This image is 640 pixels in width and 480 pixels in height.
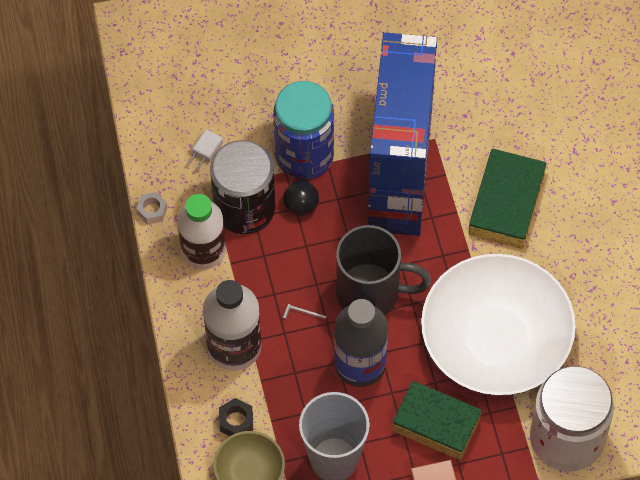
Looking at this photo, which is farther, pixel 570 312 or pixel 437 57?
pixel 437 57

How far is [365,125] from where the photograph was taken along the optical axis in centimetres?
307.3

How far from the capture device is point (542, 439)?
9.284 feet

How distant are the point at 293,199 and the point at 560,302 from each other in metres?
0.339

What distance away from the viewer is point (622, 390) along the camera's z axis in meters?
2.923

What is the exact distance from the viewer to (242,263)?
299.4 centimetres

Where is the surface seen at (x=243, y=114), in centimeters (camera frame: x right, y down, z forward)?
(-9.4, -15.4, 308.1)

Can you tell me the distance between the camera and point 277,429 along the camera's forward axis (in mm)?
2903

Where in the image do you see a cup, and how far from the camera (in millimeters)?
(334, 434), 2885 millimeters

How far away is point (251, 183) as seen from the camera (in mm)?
2916

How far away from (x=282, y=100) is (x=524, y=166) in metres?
0.307

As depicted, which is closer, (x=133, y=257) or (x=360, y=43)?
(x=360, y=43)

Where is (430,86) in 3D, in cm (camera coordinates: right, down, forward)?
(12.6, -17.5, 286.3)

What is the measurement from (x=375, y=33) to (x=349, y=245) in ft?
1.102

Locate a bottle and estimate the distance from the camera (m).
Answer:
(360,344), 2.825 m

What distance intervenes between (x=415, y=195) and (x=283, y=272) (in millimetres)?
195

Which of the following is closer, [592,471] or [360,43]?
[592,471]

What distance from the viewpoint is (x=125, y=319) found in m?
3.637

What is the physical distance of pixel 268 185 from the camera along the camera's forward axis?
2.925 metres
